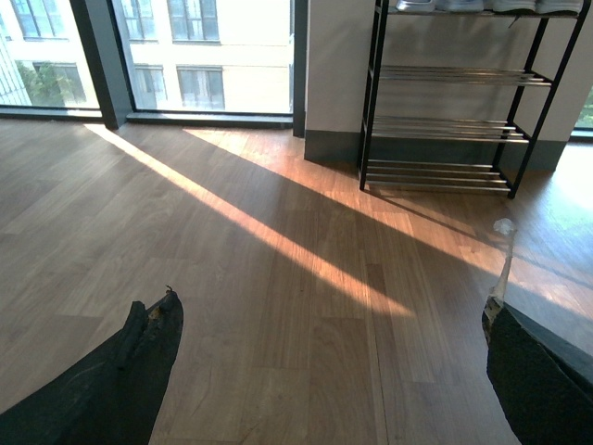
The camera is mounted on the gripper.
For my depth test, please say which of the point at (538, 222) and the point at (276, 61) is the farther object. Reply in plain English.
The point at (276, 61) is deeper.
Guess how far the point at (264, 128) is from the lens. No need to be exact. Reply in plain English.
1.6 meters from the camera.
Compute the depth of the point at (516, 127) in camera coordinates. No need to be exact. Reply in plain English.
Approximately 1.2 meters.
Range to the point at (194, 210)? No need to be exact. Reply in plain English.
Somewhere near 1.1 meters.
I'd like the distance from the camera to the point at (144, 113). No need to be exact. Reply in plain English.
I'd estimate 1.7 meters.
What's the straight distance from the point at (144, 113) over to the point at (538, 222)? No need to be exact. Reply in plain English.
Estimated: 1.6 meters.
